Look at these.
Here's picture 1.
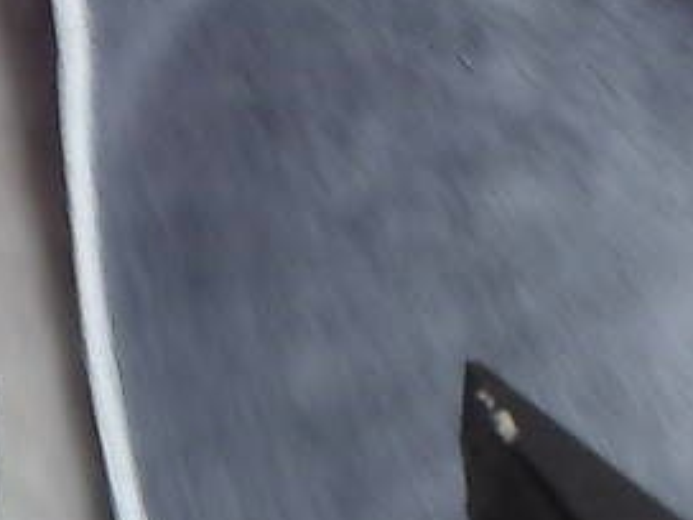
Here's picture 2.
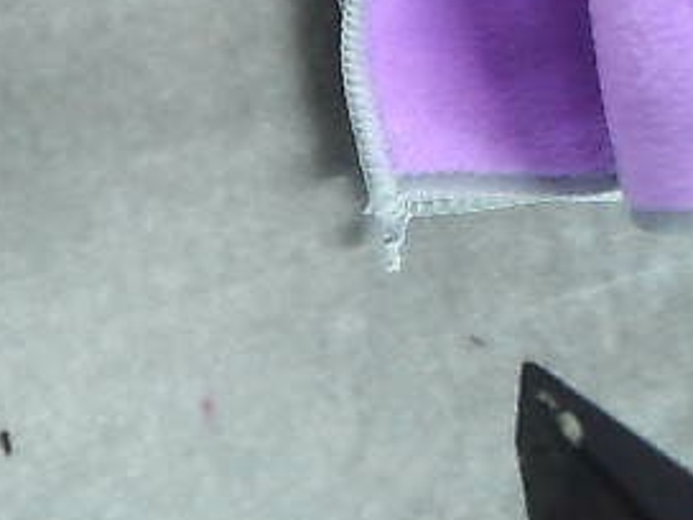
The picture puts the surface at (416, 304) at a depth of 0.282m.
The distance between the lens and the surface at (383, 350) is 0.278m.
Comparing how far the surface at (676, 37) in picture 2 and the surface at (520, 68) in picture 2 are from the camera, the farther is the surface at (520, 68) in picture 2.
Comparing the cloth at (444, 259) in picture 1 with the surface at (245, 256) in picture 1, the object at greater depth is the cloth at (444, 259) in picture 1.
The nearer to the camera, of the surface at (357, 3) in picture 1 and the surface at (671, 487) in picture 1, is the surface at (357, 3) in picture 1.
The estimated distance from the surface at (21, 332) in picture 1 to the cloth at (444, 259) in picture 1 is 0.113m.
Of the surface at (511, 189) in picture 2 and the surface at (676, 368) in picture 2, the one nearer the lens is the surface at (511, 189) in picture 2.
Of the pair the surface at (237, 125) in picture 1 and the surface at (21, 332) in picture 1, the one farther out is the surface at (237, 125) in picture 1.
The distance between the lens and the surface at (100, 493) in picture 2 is 0.248m.
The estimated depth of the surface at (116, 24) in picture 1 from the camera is 0.230m.
